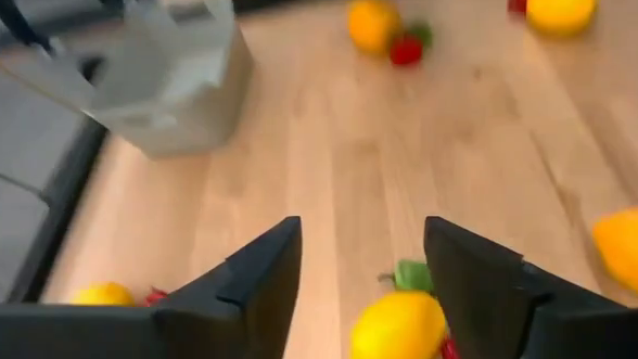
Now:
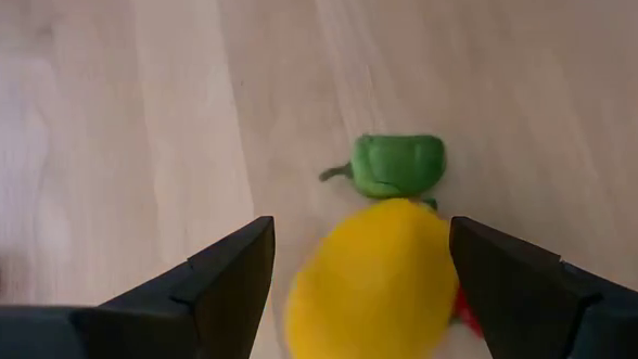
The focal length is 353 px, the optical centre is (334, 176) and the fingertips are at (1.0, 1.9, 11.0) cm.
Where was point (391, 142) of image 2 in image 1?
[416, 264]
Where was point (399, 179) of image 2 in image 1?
[418, 283]
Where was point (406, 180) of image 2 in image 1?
[422, 283]
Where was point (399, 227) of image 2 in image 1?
[415, 303]
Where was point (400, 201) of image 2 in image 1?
[419, 293]
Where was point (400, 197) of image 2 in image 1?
[419, 291]
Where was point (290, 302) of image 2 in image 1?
[349, 343]
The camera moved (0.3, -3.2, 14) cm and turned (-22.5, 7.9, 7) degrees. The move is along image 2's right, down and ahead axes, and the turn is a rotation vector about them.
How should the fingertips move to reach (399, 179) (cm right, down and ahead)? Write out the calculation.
Same point in image 1: (418, 283)
Lens distortion: small
With the camera's turn undone = (418, 283) rotated by (22.5, -7.9, -7) degrees = (369, 133)
Disparity in y = 133 - 179 = -46 px
Pixels from centre = 133 - 176 = -43 px
Depth = (focal length * move down - pixels from centre * move ahead) / disparity = (353 * (-3.2) - (-43) * 14) / (-46) = (-1129.6 - (-602)) / (-46) = -527.6 / (-46) = 11.5 cm
Right of the camera = (x - centre x) * depth / focal length = (399 - 334) * 11.5 / 353 = 2.1 cm
Down from the camera = (y - centre y) * depth / focal length = (179 - 176) * 11.5 / 353 = 0.1 cm
Offset = (right, down, depth) - fingertips = (2.1, 0.1, 11.5) - (1.0, 1.9, 11.0) = (1.1, -1.8, 0.5) cm
Between the fingers? maybe
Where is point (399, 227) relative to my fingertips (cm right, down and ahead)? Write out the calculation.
Same point in image 1: (415, 303)
Lens distortion: small
With the camera's turn undone = (415, 303) rotated by (22.5, -7.9, -7) degrees = (367, 151)
Disparity in y = 151 - 227 = -76 px
Pixels from centre = 151 - 176 = -25 px
Depth = (focal length * move down - pixels from centre * move ahead) / disparity = (353 * (-3.2) - (-25) * 14) / (-76) = (-1129.6 - (-350)) / (-76) = -779.6 / (-76) = 10.3 cm
Right of the camera = (x - centre x) * depth / focal length = (399 - 334) * 10.3 / 353 = 1.9 cm
Down from the camera = (y - centre y) * depth / focal length = (227 - 176) * 10.3 / 353 = 1.5 cm
Offset = (right, down, depth) - fingertips = (1.9, 1.5, 10.3) - (1.0, 1.9, 11.0) = (0.9, -0.4, -0.7) cm
Between the fingers? yes
